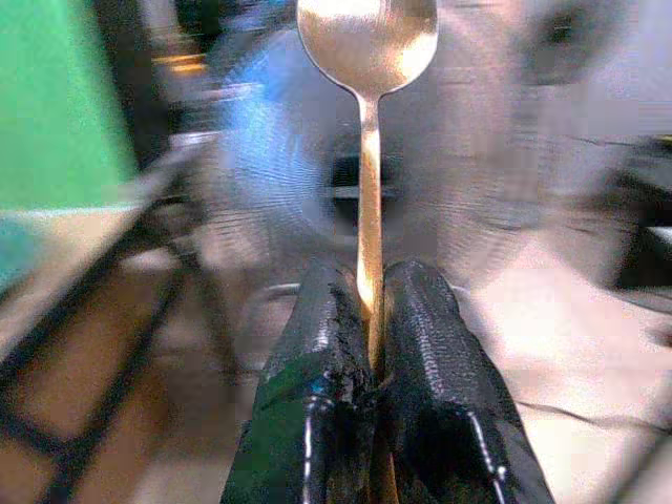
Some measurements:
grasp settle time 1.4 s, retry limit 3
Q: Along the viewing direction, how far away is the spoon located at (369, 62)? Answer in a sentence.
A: The camera is 4.7 inches from the spoon located at (369, 62).
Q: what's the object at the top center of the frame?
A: a gold-colored metal spoon
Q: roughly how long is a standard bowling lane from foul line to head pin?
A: It's about 60 feet, or roughly 18.3 m.
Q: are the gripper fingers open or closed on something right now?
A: closed on something
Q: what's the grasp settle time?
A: 1.4 s
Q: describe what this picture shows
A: A black two-fingered gripper holds a gold-toned spoon upright by its handle, with a motion-blurred room behind it, including a green area at the upper left and a dark frame on the left.
